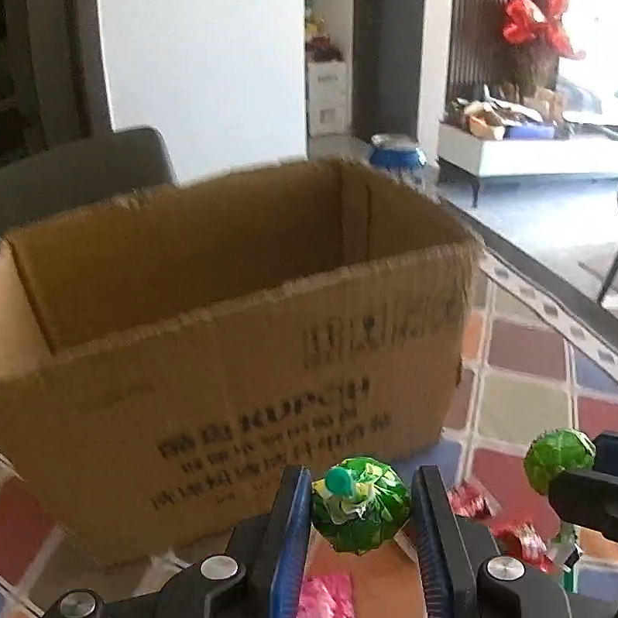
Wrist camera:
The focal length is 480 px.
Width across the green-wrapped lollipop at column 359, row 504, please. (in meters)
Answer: around 0.023 meters
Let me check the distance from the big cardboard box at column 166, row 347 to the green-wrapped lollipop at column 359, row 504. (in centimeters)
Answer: around 9.4 centimeters
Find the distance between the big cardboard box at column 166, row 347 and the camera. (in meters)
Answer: around 0.158 meters
